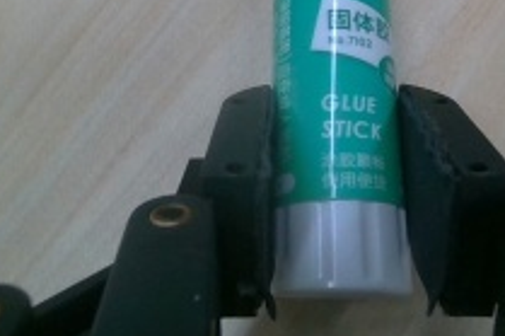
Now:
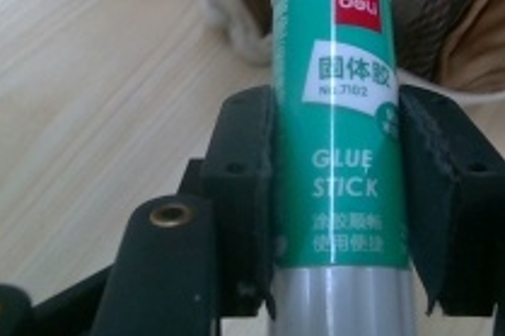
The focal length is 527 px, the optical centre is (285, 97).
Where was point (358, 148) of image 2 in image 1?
moved
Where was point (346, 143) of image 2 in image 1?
moved
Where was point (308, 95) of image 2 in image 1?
moved
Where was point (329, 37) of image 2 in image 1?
moved
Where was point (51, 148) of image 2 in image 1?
out of view
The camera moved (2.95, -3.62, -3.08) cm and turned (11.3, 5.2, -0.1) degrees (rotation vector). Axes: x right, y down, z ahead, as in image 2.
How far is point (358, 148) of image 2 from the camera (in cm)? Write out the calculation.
Match in image 1: it moved, so can't triangulate
Depth ≈ 9.3 cm
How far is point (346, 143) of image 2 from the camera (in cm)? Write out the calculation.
Match in image 1: it moved, so can't triangulate
Depth ≈ 9.3 cm
